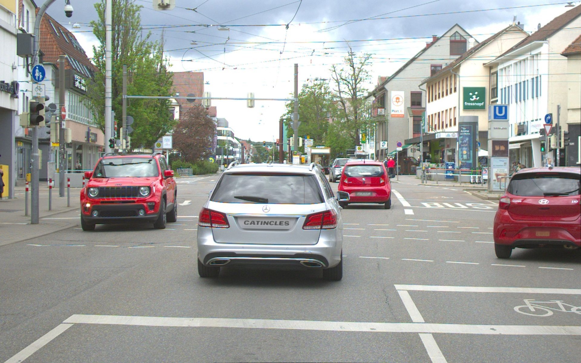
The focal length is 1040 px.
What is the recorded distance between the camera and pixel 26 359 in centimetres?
786

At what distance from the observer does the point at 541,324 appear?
1026 centimetres

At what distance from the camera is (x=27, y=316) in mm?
10091

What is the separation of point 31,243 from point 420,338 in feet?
37.3

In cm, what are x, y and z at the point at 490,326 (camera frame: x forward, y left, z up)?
(1002, -195, -143)

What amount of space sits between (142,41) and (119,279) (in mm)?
64309

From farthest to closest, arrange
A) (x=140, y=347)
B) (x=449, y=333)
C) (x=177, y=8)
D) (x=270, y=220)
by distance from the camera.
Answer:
1. (x=177, y=8)
2. (x=270, y=220)
3. (x=449, y=333)
4. (x=140, y=347)

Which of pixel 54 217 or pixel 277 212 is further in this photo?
pixel 54 217

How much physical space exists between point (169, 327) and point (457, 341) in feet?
8.57

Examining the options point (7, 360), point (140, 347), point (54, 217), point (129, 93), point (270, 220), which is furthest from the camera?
point (129, 93)

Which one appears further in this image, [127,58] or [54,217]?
[127,58]

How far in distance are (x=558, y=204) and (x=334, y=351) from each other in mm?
8070

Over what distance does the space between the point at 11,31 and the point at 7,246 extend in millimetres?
21300

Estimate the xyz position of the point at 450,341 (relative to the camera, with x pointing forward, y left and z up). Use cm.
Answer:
(916, -143, -143)

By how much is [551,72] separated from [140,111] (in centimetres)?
2998

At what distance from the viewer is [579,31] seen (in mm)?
74297

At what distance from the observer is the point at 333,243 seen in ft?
39.2

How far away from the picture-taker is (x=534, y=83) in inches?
3121

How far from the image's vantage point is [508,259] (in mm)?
16165

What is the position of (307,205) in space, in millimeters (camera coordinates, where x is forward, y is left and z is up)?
(12010, -215, -323)

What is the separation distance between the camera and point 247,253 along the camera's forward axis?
38.8ft

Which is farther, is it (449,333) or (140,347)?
(449,333)

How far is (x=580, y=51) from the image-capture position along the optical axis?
224 ft
